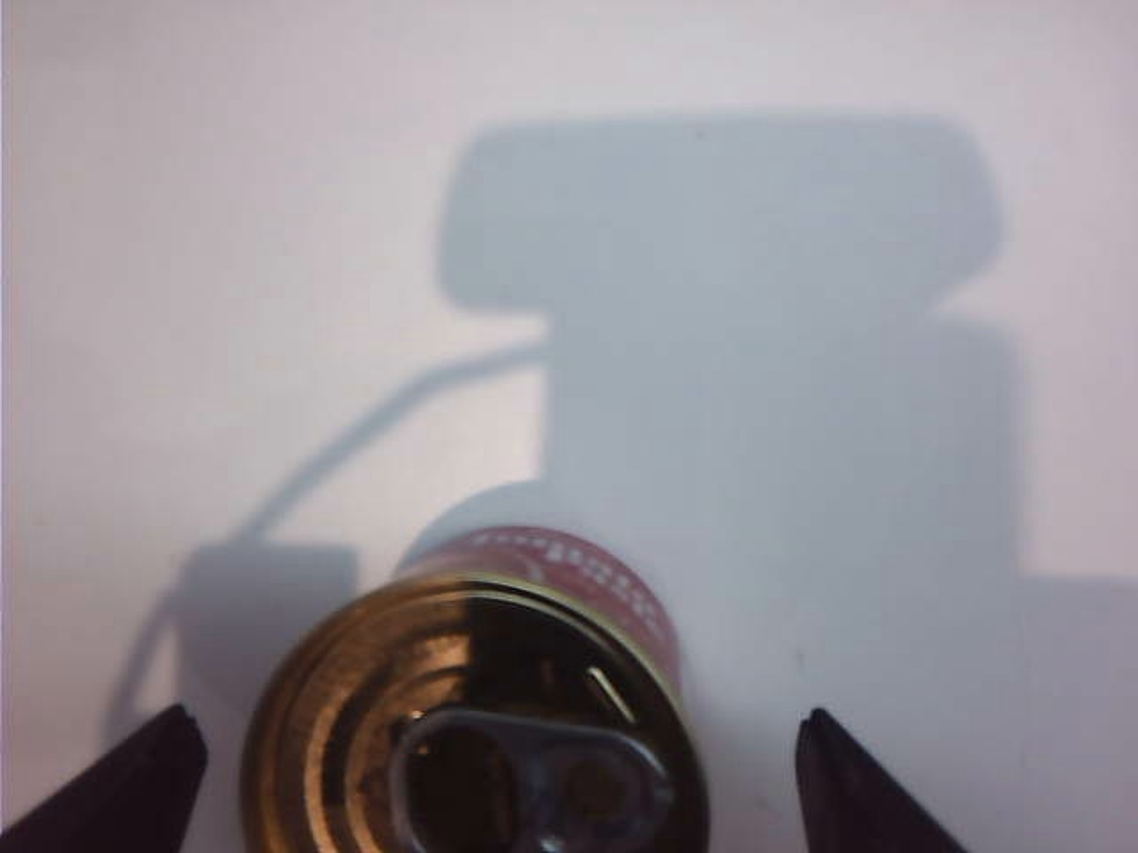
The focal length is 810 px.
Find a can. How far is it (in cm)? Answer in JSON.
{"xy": [488, 702], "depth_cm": 9.4}
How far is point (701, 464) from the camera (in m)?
0.125
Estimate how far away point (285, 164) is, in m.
0.129
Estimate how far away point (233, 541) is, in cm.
13.4
